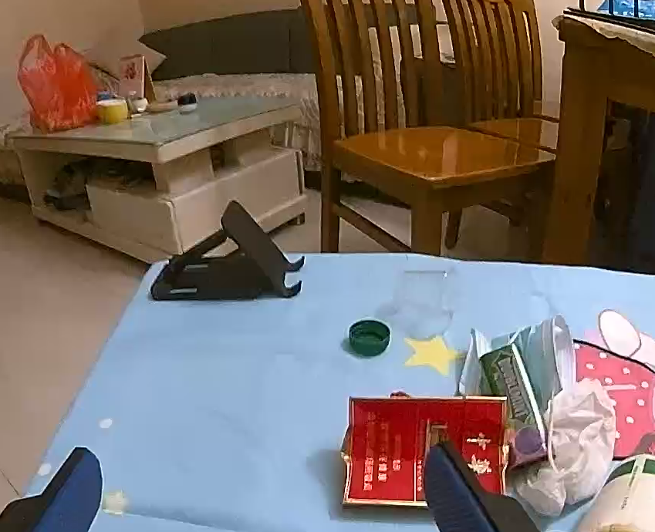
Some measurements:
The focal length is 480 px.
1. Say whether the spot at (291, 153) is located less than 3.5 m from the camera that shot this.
Yes
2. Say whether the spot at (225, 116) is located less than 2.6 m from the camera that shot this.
Yes
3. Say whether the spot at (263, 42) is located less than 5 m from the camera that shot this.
Yes
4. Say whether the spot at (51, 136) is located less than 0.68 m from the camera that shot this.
No
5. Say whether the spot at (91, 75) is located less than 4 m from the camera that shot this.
Yes
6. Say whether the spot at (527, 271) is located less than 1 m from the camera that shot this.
Yes
